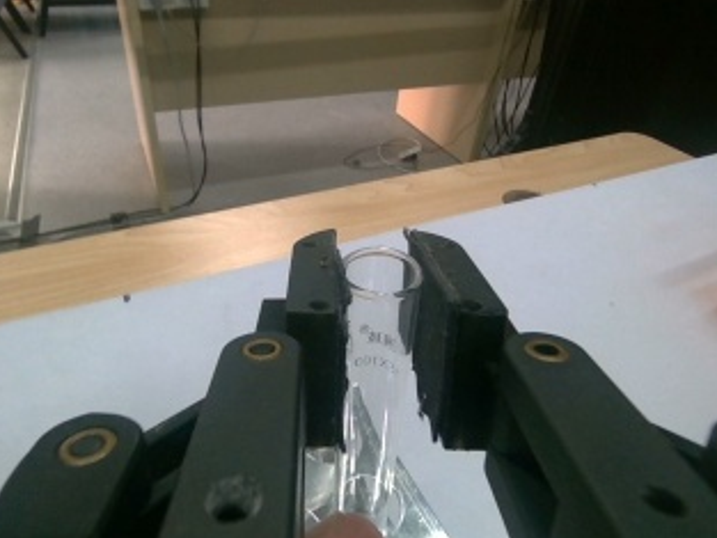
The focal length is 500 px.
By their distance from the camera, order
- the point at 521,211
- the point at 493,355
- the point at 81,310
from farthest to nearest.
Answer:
1. the point at 521,211
2. the point at 81,310
3. the point at 493,355

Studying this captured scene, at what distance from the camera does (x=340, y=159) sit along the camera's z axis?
189.4 cm

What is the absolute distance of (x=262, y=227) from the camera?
0.394 m

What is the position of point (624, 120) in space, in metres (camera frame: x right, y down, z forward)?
(0.670, -0.378, 1.304)

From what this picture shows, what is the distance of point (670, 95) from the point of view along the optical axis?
3.935ft

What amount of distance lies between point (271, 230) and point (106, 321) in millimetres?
152

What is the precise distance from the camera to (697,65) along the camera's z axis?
1.134 metres

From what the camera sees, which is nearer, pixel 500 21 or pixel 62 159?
pixel 500 21

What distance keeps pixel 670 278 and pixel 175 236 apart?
357mm

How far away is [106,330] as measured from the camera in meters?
0.268

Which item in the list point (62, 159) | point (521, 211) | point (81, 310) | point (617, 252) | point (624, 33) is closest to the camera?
point (81, 310)

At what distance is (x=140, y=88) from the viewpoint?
4.286 ft

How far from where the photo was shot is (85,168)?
174.0 cm

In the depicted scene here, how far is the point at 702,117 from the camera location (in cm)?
114.8

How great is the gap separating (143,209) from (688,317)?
154.5cm

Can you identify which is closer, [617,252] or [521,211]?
[617,252]

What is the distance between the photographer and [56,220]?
1.476m

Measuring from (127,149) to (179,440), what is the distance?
207.1 centimetres

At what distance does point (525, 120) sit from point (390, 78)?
1.478 feet

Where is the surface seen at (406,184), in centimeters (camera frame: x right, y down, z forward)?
(4.4, -8.0, 47.3)

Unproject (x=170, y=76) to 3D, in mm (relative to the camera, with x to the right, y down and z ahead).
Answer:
(-509, -521, 1306)

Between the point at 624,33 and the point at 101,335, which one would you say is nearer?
the point at 101,335

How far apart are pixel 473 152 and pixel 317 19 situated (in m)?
0.776
